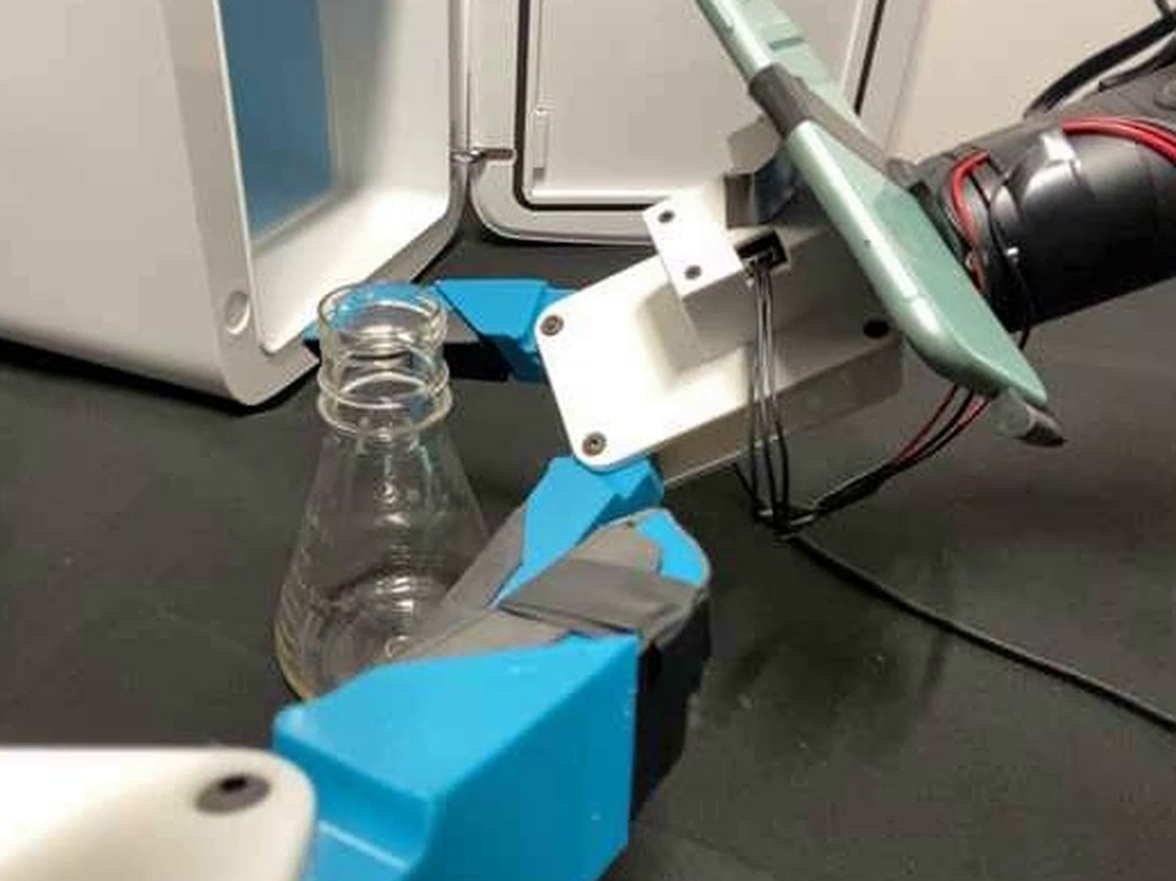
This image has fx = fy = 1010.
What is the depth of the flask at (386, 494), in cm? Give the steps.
Actual span ≈ 5.1 cm
Edges: (314, 484), (477, 507)
Span in the image = √((477 - 314)² + (507 - 484)²) = 165 px
Distance = focal length × actual span / span in the image = 1010 × 5.1 / 165 = 31.2 cm
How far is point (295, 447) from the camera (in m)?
0.444
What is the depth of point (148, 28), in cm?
35.6
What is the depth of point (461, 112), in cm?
58.9
